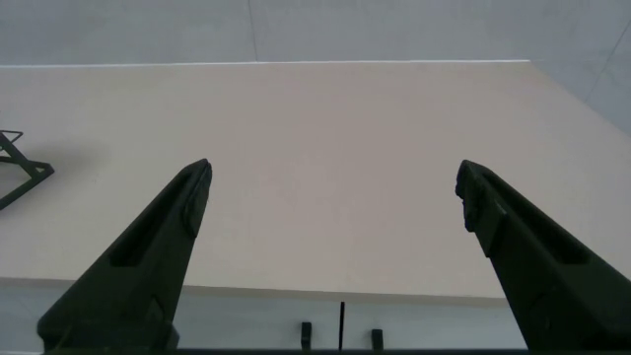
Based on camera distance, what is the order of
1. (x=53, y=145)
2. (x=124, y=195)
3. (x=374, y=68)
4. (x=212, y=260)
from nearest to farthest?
(x=212, y=260) < (x=124, y=195) < (x=53, y=145) < (x=374, y=68)

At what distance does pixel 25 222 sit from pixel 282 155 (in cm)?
32.3

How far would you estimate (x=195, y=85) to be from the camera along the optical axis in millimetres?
620

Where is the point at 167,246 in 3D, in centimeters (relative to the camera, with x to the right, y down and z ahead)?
(-3.7, 1.7, 8.1)

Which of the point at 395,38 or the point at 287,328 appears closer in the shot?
the point at 287,328

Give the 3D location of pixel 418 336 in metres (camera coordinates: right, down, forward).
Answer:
(0.123, 0.189, 0.377)

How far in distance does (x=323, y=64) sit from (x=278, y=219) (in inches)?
16.34

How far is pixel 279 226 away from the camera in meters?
0.36

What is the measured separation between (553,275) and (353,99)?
0.52 m

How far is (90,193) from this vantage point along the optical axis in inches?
16.23

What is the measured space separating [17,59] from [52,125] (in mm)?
463

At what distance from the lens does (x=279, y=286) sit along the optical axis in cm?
31.2

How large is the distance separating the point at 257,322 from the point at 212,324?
0.199 ft

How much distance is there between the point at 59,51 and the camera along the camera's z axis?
0.79 m

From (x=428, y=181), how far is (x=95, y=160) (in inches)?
18.43

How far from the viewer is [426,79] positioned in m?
0.61

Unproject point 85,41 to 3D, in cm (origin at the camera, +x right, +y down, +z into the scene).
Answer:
(-55.9, -33.1, 77.3)

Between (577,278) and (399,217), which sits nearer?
(577,278)

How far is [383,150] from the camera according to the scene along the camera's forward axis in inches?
17.89

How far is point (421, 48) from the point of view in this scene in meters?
0.74

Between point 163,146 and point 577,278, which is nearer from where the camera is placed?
point 577,278

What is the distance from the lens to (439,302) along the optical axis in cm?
30.4

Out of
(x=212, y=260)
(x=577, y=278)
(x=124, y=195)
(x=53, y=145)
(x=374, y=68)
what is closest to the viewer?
(x=577, y=278)
